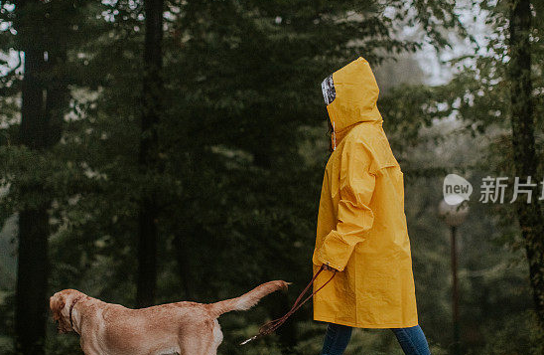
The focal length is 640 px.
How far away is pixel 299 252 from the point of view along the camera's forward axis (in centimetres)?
1300

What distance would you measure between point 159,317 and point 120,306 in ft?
1.37

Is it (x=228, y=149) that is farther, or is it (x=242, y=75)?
(x=228, y=149)

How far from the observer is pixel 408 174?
37.8 ft

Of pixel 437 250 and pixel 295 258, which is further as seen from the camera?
pixel 437 250

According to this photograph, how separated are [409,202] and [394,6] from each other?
963 cm

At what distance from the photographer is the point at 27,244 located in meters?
10.7

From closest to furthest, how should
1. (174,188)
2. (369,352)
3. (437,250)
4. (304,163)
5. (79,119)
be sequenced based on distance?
(369,352)
(174,188)
(79,119)
(304,163)
(437,250)

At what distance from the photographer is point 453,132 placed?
9.92 m

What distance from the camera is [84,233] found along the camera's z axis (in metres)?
13.0

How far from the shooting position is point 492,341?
1617cm

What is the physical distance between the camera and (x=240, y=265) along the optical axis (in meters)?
13.0

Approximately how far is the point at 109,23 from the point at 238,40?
7.94 ft

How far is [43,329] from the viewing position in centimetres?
1078

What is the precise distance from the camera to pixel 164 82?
10.4m

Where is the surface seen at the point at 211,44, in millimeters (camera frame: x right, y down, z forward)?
(-1037, -2294, 11114)

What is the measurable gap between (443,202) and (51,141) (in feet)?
22.2

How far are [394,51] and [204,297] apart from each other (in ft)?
20.8

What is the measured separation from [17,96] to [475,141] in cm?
1425

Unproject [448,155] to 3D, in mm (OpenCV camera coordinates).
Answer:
(5946, -734, 21746)

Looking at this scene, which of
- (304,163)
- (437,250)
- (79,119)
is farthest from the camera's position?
(437,250)

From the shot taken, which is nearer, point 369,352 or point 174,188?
point 369,352

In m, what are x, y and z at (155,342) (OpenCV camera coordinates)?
(-0.77, 1.09, 4.20)
